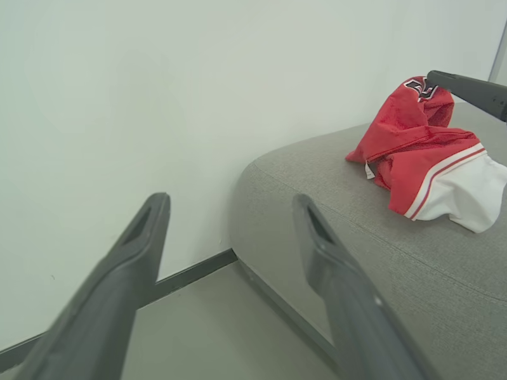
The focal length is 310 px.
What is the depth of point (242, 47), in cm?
60.6
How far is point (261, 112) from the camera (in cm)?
70.3
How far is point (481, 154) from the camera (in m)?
0.42
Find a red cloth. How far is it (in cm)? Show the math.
Position in the image: (408, 141)
Edges: (375, 182), (454, 105)
Size in the image = sqrt((454 - 375)**2 + (182 - 105)**2) = 110 px
Physical size ~ 17.4 cm
Distance from the camera = focal length * physical size / size in the image = 310 * 17.4 / 110 = 49.0 cm
